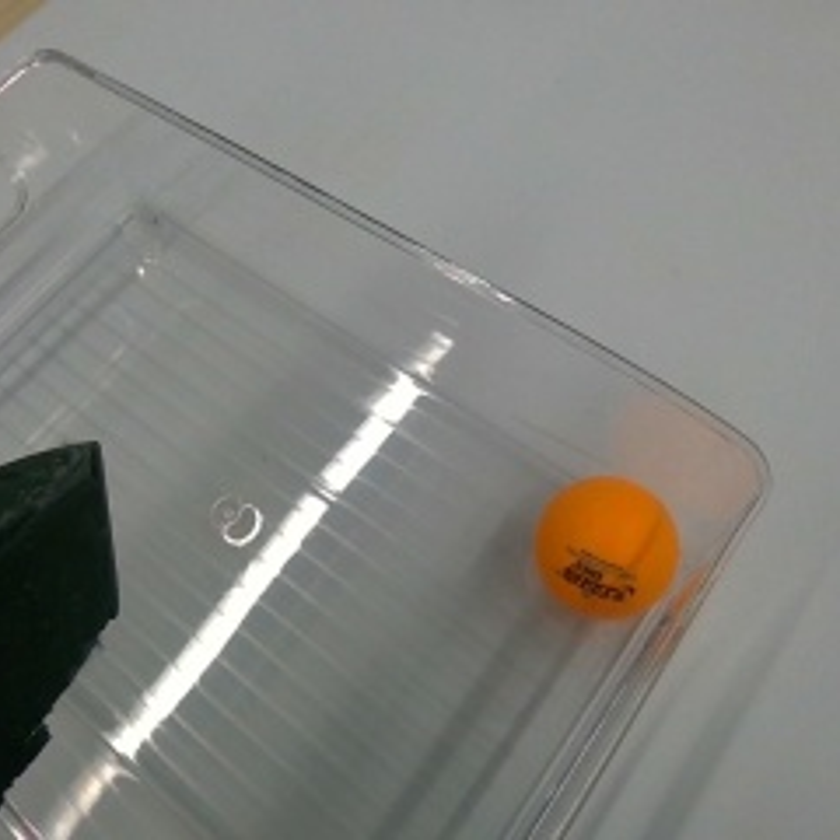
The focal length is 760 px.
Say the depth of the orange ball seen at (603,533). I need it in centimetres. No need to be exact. 20
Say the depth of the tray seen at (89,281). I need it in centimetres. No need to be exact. 30
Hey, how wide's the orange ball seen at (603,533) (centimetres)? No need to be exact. 4
